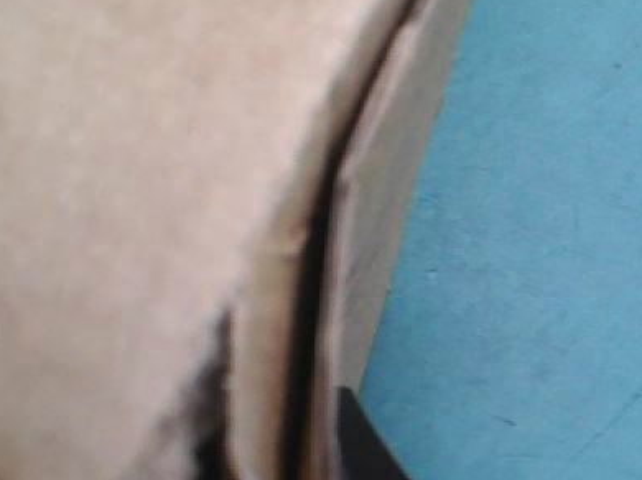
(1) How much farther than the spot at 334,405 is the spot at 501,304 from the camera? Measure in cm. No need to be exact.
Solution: Approx. 14 cm.
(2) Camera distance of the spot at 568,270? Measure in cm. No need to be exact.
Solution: Approx. 25 cm.
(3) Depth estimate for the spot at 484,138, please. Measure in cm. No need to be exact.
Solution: Approx. 27 cm.
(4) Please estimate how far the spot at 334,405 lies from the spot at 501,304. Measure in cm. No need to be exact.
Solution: Approx. 15 cm.
